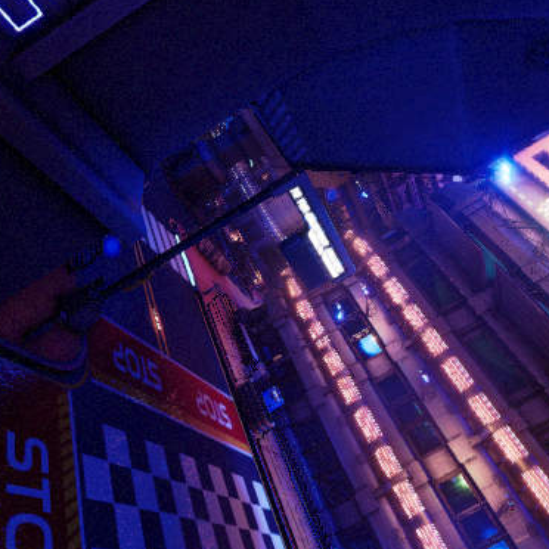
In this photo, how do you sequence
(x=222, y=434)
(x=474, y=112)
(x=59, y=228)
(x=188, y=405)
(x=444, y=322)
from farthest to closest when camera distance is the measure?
(x=444, y=322)
(x=222, y=434)
(x=188, y=405)
(x=474, y=112)
(x=59, y=228)

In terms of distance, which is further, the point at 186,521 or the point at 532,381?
the point at 532,381

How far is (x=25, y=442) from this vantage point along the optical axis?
9.13 metres

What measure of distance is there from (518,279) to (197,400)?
17114 millimetres

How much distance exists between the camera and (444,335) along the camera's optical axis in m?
24.6

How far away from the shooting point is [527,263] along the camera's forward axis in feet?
79.6

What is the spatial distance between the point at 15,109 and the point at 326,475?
2249 cm

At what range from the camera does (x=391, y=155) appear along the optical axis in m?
12.1

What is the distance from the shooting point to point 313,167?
534 inches

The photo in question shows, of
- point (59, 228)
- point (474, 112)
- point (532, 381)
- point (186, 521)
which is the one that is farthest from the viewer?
point (532, 381)

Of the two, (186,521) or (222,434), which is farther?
(222,434)

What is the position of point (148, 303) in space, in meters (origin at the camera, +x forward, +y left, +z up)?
(18.67, 5.07, -1.05)

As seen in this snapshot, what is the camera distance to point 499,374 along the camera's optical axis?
930 inches

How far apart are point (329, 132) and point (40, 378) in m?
9.05

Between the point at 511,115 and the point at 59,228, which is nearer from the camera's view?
the point at 59,228

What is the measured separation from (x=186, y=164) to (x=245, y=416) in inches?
878

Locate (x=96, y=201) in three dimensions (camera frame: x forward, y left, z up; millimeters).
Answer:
(7582, 2987, 1240)

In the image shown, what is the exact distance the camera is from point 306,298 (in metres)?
27.5

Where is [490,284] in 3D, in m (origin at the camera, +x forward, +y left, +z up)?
(25.04, -10.79, -0.29)

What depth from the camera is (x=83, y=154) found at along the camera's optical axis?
7.18 metres

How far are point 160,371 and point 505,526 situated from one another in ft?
48.8

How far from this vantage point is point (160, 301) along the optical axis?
65.6 ft

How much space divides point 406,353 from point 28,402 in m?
18.9
